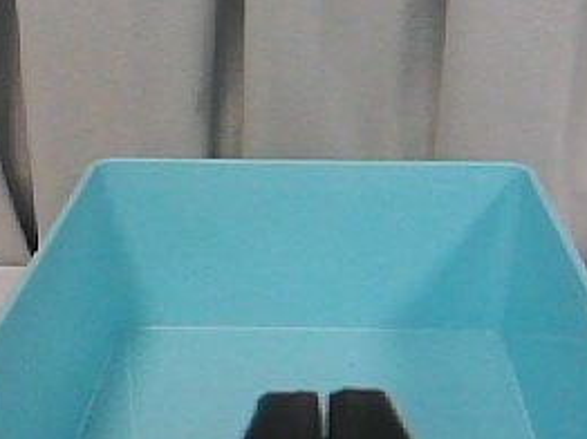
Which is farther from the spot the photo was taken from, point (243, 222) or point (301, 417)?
Point (243, 222).
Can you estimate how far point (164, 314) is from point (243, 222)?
7.2cm.
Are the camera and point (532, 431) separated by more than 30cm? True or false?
True.
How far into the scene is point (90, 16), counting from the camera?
61.0cm.
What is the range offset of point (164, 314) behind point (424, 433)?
9.3cm.
